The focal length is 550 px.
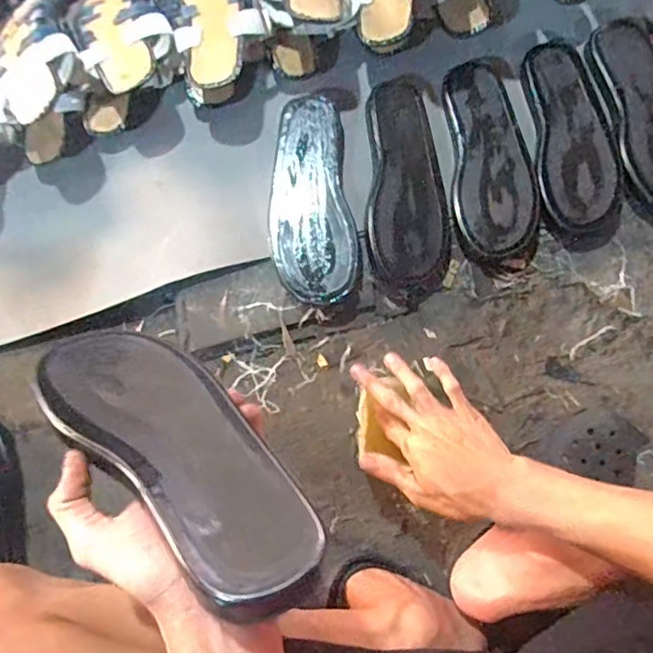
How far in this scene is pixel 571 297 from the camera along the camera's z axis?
653 millimetres

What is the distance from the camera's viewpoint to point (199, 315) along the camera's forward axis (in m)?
0.650

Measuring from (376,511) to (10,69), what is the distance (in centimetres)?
66.7

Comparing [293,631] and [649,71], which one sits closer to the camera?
[293,631]

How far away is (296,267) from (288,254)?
0.018 m

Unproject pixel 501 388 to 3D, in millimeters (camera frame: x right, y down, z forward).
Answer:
(205, 73, 651)

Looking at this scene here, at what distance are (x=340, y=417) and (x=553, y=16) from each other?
61.3cm

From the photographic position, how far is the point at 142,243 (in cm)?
66.9

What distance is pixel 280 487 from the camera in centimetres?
30.9

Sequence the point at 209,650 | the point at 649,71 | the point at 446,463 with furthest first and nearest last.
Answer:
1. the point at 649,71
2. the point at 446,463
3. the point at 209,650

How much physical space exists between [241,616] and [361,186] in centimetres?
50.5

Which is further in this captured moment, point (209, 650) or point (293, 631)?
point (293, 631)

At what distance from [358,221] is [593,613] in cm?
44.4

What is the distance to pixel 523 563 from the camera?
486mm

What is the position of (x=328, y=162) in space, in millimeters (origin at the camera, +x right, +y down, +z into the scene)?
(2, -196, 663)

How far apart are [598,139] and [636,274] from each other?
0.567 ft

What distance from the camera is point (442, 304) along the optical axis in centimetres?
67.0

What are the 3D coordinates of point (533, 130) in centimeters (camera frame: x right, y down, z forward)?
(25.9, -24.5, 69.9)

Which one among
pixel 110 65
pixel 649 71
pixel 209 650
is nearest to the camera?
pixel 209 650

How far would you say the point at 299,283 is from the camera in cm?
63.3

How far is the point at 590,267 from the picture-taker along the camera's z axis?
0.684 metres

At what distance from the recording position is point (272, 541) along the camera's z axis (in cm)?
28.0

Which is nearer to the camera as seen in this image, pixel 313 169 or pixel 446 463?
pixel 446 463
